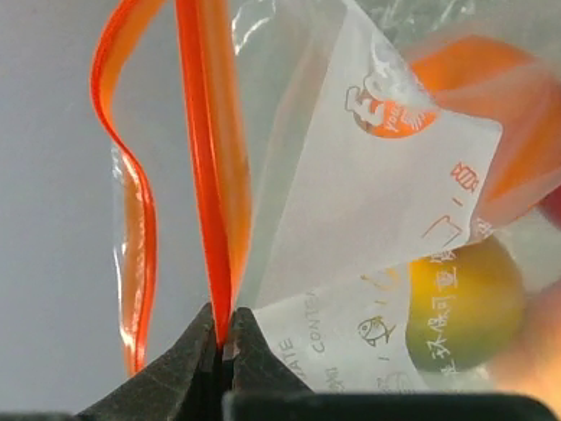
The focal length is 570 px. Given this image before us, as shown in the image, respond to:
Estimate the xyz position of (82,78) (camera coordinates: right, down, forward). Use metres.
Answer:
(-0.220, -0.146, 0.627)

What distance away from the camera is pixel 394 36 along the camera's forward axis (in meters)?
0.456

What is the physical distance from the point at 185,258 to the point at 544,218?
49.5cm

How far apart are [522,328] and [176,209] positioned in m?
0.490

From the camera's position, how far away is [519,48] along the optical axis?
14.59 inches

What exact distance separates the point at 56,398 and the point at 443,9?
0.602 m

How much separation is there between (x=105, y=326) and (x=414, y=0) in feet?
1.674

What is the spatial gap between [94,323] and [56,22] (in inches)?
13.82

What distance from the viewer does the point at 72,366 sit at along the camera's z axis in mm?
679

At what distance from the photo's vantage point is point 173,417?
72mm

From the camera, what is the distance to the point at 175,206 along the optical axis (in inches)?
28.38

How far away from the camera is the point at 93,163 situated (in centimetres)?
65.0

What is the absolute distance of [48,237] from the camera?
0.635 metres

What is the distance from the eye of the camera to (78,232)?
0.655m

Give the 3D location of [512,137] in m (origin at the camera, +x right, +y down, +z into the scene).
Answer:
(0.128, -0.040, 0.323)

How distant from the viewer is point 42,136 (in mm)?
612

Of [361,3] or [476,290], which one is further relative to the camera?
[361,3]

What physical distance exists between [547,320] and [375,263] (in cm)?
13.2

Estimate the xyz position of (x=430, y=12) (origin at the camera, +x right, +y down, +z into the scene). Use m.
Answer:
(0.108, -0.143, 0.425)

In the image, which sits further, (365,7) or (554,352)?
(365,7)

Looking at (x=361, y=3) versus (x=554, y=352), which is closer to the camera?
(x=554, y=352)
